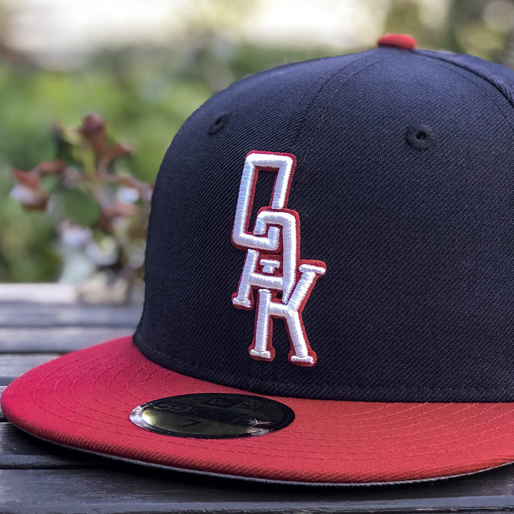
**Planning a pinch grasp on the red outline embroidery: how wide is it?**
0.03 m

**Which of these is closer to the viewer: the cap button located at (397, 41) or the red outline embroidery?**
The red outline embroidery

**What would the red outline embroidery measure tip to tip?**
0.07 m

